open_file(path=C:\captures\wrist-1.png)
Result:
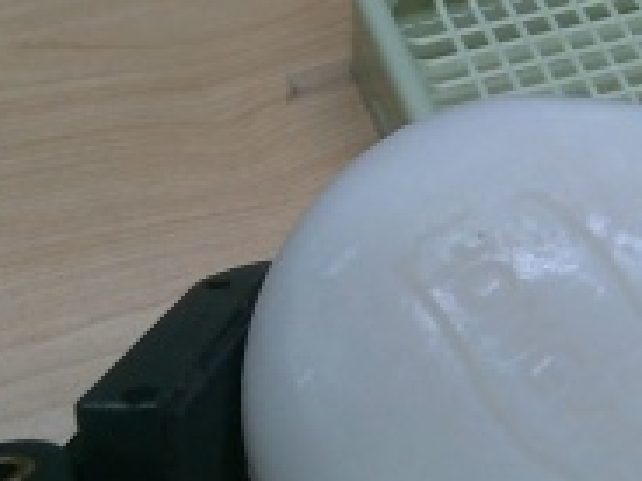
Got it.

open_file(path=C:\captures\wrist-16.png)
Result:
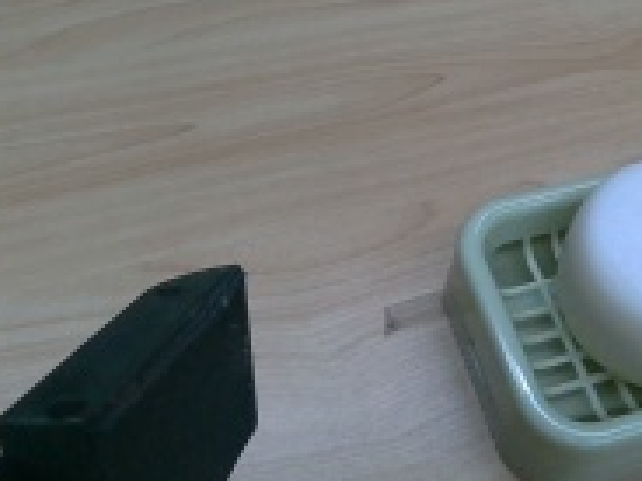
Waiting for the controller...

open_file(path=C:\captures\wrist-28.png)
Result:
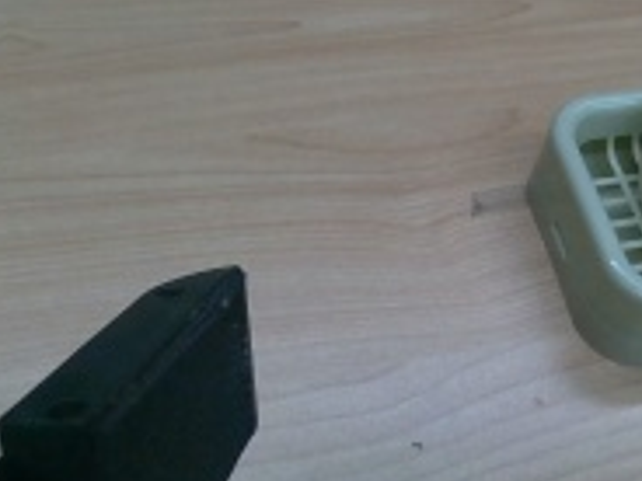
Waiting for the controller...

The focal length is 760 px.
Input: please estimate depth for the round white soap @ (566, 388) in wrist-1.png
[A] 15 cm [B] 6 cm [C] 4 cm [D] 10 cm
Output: B
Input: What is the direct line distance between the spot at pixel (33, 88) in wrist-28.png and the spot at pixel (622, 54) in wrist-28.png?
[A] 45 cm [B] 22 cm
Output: B
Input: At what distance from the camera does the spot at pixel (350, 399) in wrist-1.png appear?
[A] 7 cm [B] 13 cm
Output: A
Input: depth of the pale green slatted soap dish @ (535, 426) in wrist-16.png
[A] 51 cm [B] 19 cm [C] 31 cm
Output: B
